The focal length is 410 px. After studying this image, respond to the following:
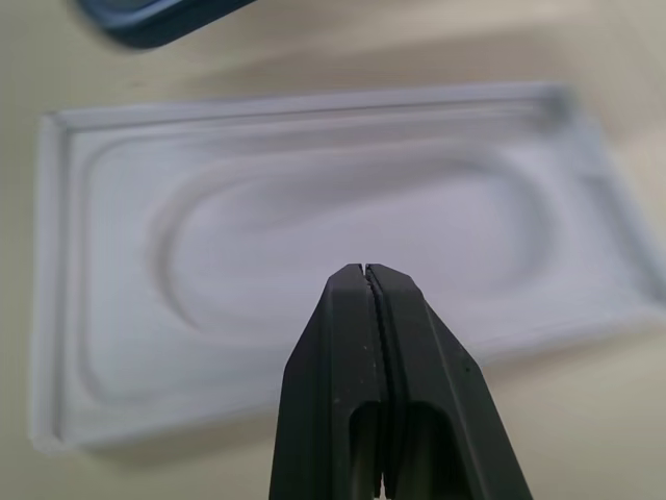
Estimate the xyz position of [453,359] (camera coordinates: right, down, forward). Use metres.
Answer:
(0.020, 0.017, 0.065)

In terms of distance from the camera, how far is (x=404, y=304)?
0.239 feet

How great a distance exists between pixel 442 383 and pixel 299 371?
22mm

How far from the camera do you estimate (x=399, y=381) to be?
0.06 meters

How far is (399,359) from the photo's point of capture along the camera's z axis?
6.4cm

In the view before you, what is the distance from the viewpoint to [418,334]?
0.07 meters

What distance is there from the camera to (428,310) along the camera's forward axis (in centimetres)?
7.2

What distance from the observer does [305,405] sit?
6.0cm

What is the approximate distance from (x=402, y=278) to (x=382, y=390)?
0.03 m

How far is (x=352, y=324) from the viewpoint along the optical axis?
69 millimetres

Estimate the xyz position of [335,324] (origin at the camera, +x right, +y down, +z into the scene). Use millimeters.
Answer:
(1, 13, 69)

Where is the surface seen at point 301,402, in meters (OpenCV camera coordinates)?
(-0.004, 0.023, 0.061)

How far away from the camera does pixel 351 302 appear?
7.4 centimetres

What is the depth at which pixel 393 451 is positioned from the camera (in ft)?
0.20
